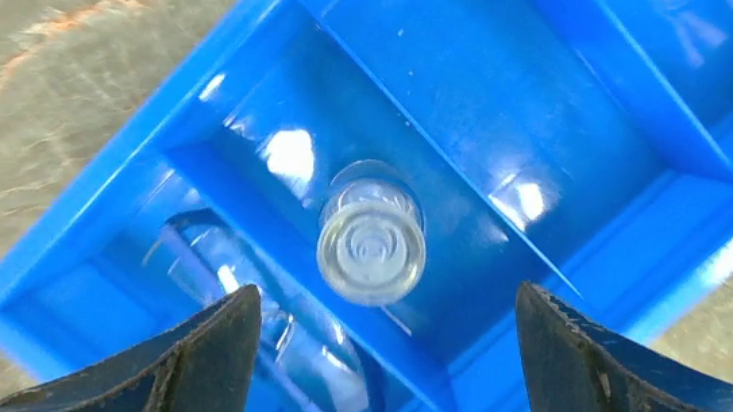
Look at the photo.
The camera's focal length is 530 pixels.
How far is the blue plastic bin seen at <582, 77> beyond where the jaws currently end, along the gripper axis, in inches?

About 5.7 inches along the axis.

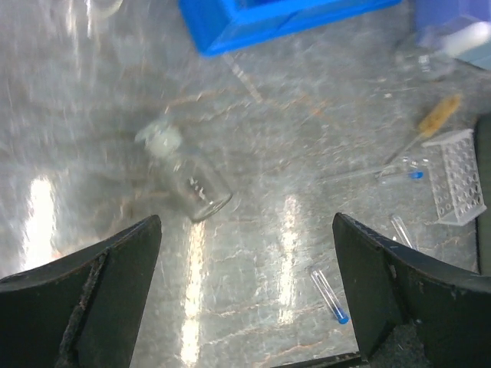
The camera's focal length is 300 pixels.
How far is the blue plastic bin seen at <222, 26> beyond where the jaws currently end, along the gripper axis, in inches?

About 6.8 inches along the axis.

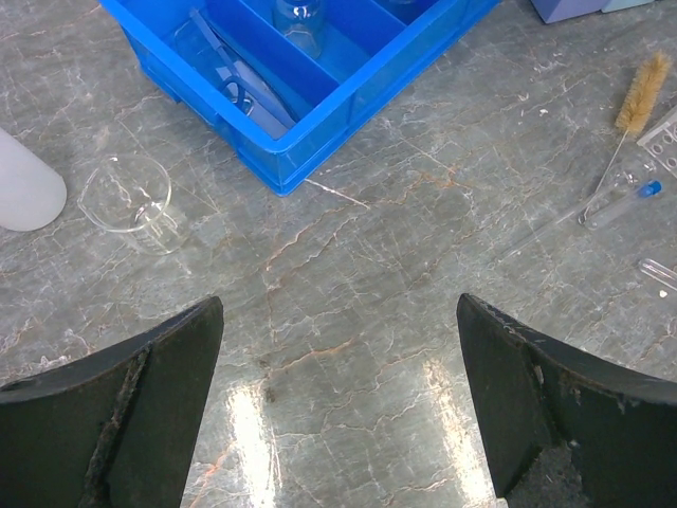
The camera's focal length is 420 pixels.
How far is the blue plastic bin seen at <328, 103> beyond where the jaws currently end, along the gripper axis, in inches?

About 7.5 inches along the axis.

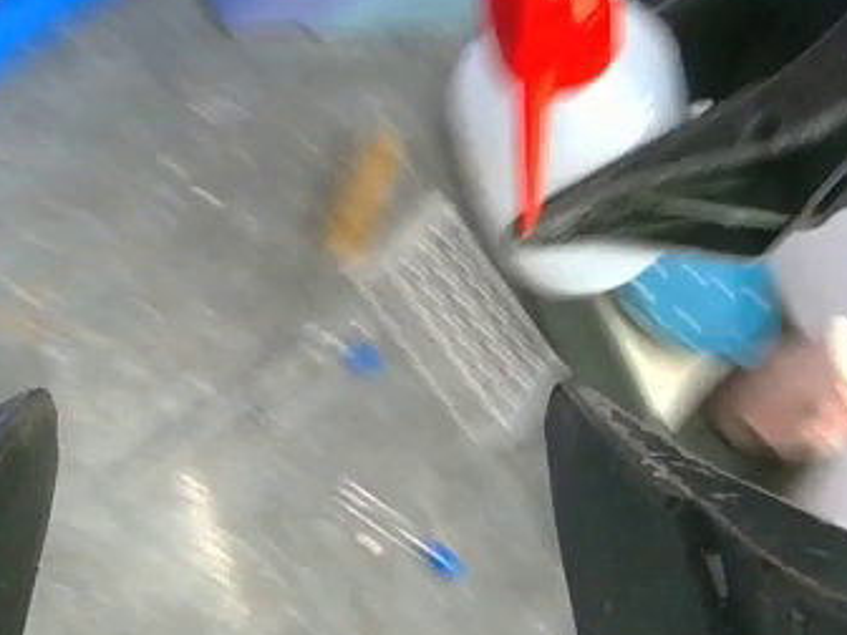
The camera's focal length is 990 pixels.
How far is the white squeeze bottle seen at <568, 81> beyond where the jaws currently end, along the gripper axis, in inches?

About 4.8 inches along the axis.

